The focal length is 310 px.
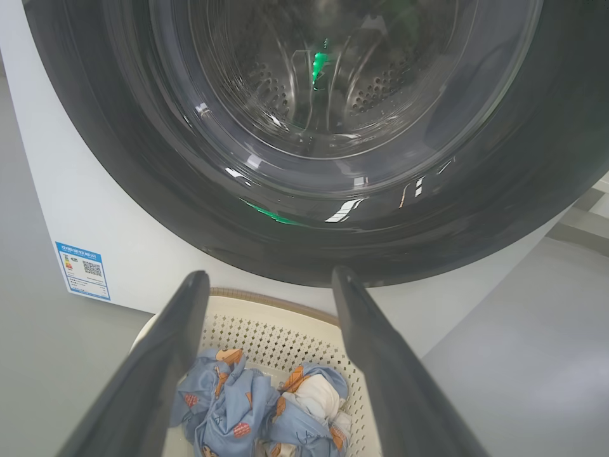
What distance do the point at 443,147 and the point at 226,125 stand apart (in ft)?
0.711

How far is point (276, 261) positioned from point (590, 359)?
893 mm

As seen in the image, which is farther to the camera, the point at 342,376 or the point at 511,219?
the point at 342,376

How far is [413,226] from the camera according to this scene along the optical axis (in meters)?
0.314

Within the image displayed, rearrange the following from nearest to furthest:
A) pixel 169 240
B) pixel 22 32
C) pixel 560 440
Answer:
pixel 22 32, pixel 169 240, pixel 560 440

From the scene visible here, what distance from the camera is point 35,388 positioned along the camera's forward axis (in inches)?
14.67

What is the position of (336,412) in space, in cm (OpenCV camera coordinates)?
(4.3, 24.9, 41.1)

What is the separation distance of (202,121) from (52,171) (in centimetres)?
19.2

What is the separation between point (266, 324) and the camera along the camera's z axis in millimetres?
454

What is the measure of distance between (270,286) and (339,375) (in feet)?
0.535

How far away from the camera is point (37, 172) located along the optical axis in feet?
1.117

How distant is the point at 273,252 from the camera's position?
13.38 inches

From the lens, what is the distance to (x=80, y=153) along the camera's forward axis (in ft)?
1.060

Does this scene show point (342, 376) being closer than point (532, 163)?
No

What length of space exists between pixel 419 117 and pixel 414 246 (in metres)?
0.127

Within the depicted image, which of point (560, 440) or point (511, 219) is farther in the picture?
point (560, 440)

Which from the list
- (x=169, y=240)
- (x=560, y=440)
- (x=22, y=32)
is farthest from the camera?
(x=560, y=440)

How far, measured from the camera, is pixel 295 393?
417 millimetres

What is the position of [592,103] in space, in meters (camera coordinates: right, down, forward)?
(0.208, -0.091, 0.236)

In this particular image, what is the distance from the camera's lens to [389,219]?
32.0 centimetres

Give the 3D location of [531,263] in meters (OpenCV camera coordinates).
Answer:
(0.755, 0.117, 1.073)

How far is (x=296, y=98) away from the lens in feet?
1.097

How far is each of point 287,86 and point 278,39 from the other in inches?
1.69
